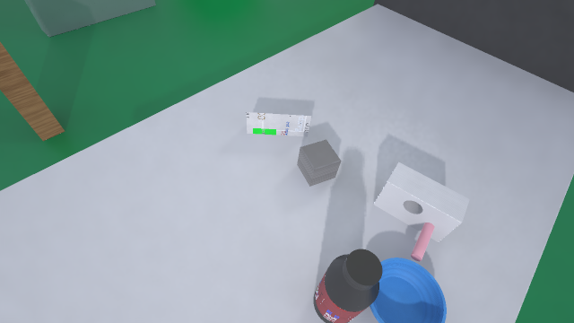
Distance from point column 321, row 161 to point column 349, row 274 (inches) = 7
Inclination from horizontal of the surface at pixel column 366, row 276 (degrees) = 0
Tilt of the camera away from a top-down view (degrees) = 39
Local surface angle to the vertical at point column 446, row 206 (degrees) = 90
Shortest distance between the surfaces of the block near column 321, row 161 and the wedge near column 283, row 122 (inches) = 2
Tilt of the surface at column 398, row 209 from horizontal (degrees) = 89
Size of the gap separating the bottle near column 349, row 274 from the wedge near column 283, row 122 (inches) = 9
